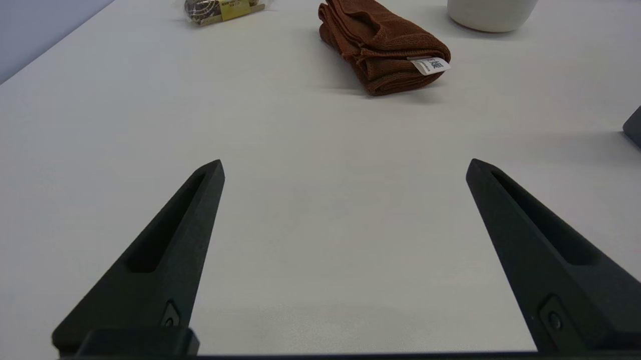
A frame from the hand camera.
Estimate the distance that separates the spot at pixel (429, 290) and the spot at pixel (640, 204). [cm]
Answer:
17.6 centimetres
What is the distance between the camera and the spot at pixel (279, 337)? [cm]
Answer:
16.2 centimetres
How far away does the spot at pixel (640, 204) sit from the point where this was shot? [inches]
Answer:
8.8 inches
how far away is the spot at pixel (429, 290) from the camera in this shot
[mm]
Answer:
178 millimetres
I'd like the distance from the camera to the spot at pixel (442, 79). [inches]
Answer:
13.1 inches
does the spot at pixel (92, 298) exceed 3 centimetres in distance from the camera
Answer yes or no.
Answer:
Yes
